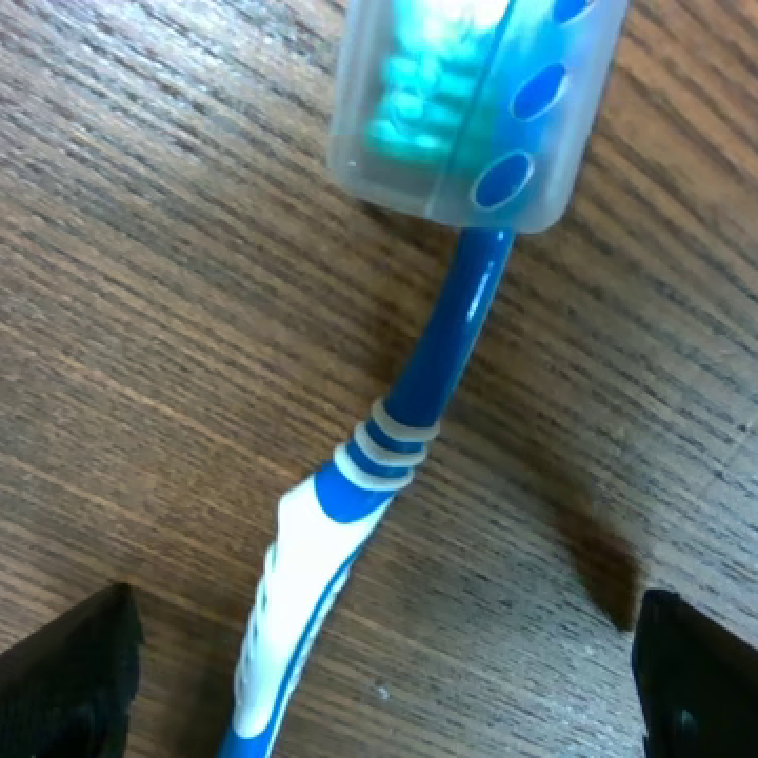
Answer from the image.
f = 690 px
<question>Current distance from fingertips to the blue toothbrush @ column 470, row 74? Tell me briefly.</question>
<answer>Right now, the blue toothbrush @ column 470, row 74 is 70 mm from the gripper tips.</answer>
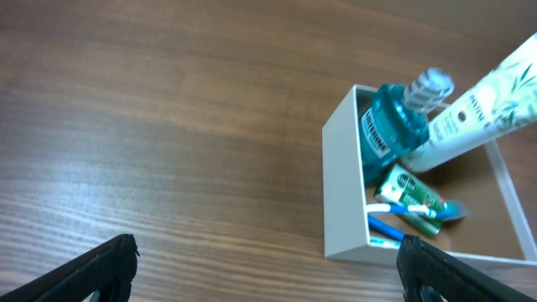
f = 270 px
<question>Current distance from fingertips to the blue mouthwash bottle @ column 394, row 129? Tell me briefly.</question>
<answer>Right now, the blue mouthwash bottle @ column 394, row 129 is 236 mm from the gripper tips.</answer>
